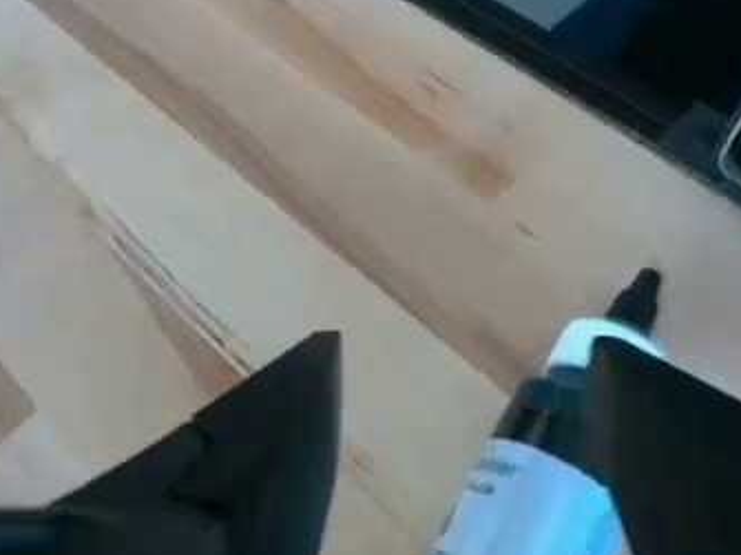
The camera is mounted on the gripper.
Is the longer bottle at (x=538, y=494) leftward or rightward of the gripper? right
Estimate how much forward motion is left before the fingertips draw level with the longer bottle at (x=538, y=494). 24 mm
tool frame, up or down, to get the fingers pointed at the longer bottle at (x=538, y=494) down
